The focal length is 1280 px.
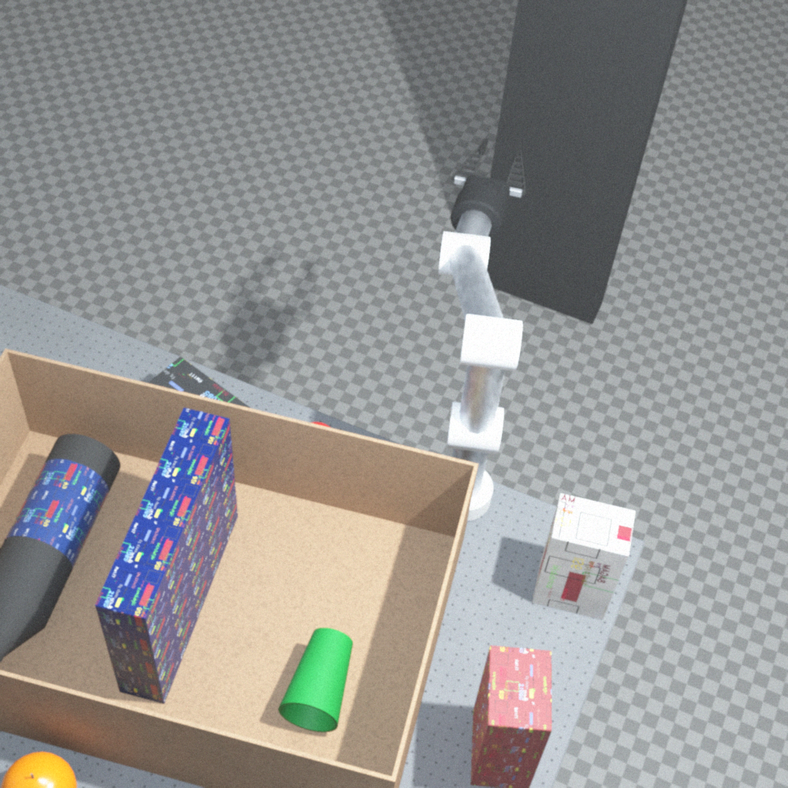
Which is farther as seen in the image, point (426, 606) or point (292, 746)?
point (426, 606)

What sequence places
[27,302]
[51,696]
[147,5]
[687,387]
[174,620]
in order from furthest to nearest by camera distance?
[147,5]
[687,387]
[27,302]
[174,620]
[51,696]

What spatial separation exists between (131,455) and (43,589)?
25.7cm

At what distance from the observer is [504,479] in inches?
107.09

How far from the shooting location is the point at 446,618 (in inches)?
62.44

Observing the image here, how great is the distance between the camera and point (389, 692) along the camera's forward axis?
1520 mm

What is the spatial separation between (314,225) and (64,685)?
181.2 cm

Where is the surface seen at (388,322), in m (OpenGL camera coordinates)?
(-0.014, 0.165, -2.965)

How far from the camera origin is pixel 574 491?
271.2cm

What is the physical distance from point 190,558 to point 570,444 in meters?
1.469

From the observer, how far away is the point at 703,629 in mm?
2532

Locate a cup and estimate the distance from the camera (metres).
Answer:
(318,682), 1.450 metres

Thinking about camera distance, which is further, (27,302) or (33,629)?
(27,302)

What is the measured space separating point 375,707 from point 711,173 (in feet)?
7.297

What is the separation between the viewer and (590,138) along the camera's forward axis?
2.597 m

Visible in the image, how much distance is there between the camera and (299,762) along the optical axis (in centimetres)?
130.8

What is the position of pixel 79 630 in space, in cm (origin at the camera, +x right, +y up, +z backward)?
(-37.8, -28.5, -154.5)

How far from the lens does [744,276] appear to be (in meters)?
3.121
